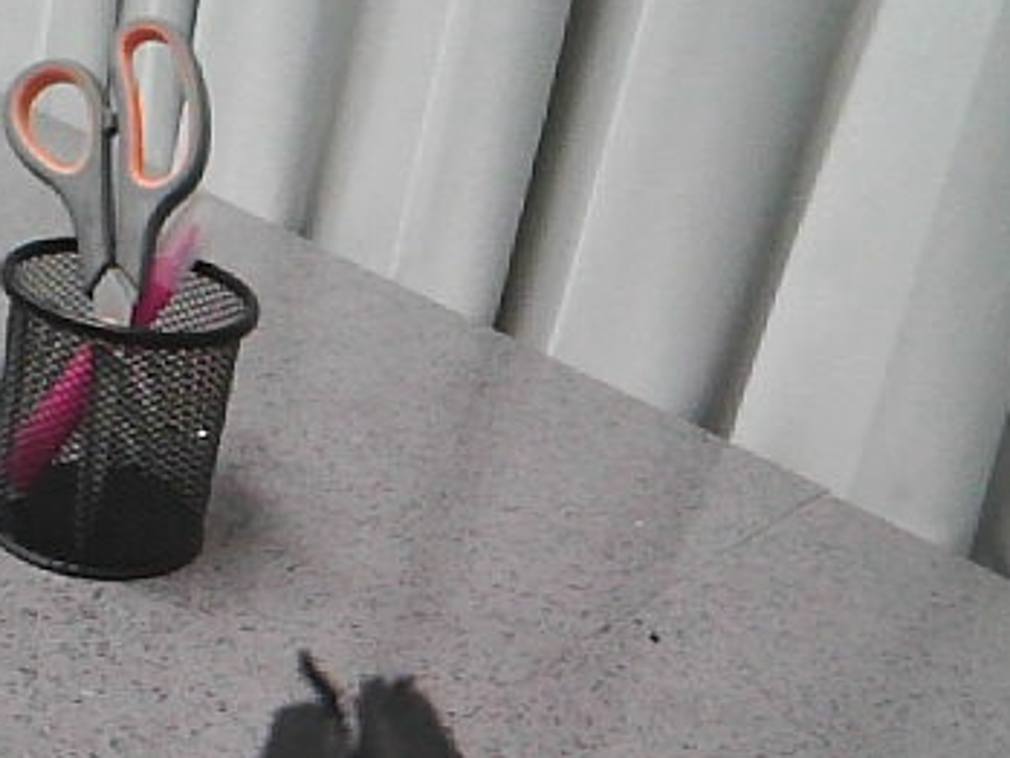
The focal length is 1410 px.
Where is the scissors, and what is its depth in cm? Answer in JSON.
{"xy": [117, 203], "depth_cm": 50.6}
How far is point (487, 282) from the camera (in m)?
0.840
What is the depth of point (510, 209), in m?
0.828
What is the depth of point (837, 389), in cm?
72.0
